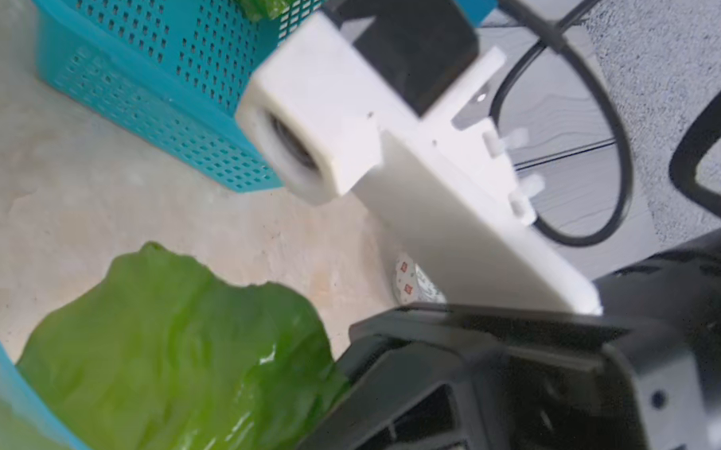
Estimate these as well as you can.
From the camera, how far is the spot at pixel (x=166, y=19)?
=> Approx. 45.9 cm
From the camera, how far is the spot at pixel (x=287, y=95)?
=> Approx. 10.2 cm
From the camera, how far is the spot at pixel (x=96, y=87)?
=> Approx. 35.0 cm
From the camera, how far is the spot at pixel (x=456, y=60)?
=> Approx. 11.8 cm
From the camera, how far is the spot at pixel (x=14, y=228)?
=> Approx. 31.7 cm
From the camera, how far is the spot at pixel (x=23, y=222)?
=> Approx. 32.2 cm
